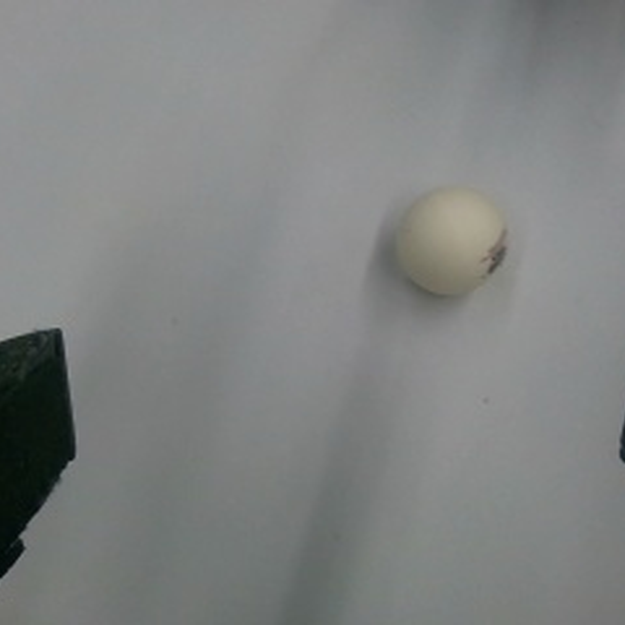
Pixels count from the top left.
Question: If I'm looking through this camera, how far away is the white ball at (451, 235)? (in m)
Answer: Estimated at 0.197m.

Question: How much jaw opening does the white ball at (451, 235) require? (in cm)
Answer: It's about 3.8cm across.

